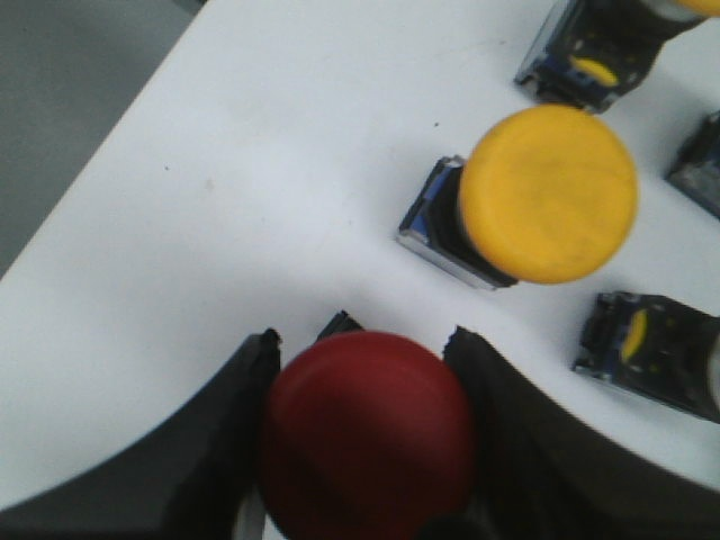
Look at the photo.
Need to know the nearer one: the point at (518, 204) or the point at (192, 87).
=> the point at (518, 204)
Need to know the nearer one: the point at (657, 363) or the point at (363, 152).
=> the point at (657, 363)
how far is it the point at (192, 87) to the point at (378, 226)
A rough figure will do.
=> 8 cm
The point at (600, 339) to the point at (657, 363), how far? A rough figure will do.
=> 3 cm
